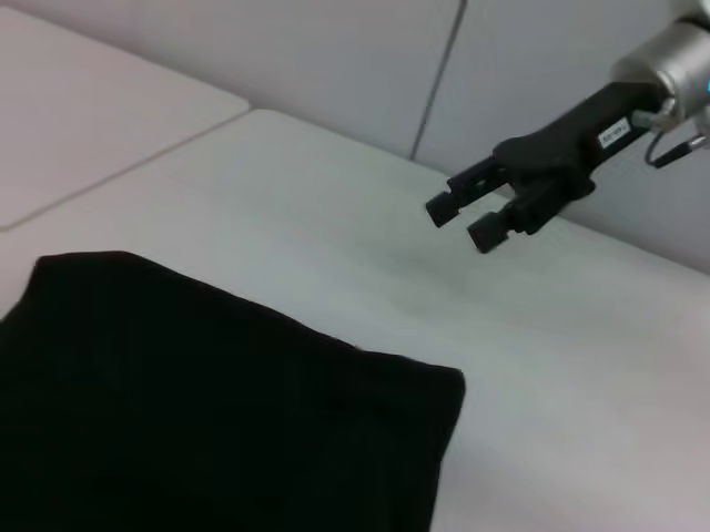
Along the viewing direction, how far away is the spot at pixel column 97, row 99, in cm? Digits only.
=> 70.3
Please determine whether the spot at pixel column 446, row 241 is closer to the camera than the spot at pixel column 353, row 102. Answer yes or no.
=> yes
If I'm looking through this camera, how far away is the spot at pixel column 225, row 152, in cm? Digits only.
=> 68.5
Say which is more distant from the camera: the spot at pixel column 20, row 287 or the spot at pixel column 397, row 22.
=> spot at pixel column 397, row 22
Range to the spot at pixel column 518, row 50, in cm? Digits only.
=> 74.3
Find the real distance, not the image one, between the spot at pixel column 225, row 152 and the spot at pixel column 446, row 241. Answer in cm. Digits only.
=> 23.9
